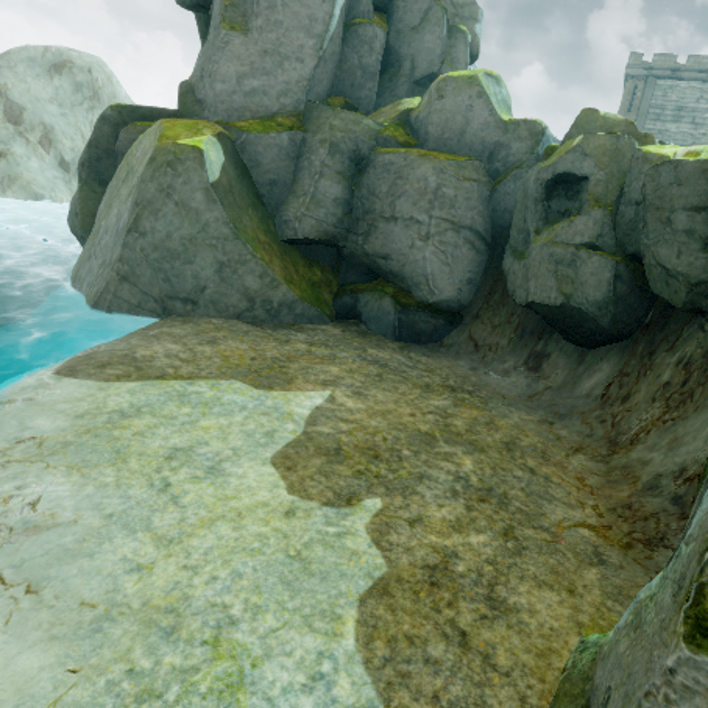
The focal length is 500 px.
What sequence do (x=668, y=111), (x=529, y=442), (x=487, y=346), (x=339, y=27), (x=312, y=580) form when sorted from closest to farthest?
(x=312, y=580), (x=529, y=442), (x=487, y=346), (x=339, y=27), (x=668, y=111)

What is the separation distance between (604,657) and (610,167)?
37.7ft

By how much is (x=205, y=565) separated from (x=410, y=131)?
50.3 feet

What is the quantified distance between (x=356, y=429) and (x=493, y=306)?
7.77 m

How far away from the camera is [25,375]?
420 inches

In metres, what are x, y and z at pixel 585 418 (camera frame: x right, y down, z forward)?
(5.14, 1.41, 10.74)

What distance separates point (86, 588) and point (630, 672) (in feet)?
16.8

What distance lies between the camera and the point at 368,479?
26.1ft

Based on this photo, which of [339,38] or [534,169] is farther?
[339,38]

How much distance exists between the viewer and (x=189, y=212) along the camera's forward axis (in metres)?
14.4

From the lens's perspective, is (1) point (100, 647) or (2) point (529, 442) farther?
(2) point (529, 442)

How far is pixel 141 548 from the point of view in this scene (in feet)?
19.8

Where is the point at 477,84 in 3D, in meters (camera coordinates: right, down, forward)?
(4.02, -8.70, 15.02)

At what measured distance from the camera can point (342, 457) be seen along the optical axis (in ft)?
27.8

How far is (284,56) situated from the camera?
1655cm

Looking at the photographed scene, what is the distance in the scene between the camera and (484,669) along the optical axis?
501 centimetres

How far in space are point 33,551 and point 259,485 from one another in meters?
2.58

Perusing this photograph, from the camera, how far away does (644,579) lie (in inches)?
254

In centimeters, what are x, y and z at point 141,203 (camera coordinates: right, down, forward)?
(-589, -428, 1432)

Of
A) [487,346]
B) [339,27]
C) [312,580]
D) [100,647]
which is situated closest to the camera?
[100,647]

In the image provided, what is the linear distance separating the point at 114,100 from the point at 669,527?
56995 mm

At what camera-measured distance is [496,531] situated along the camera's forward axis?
711cm

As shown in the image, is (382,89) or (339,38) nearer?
(339,38)
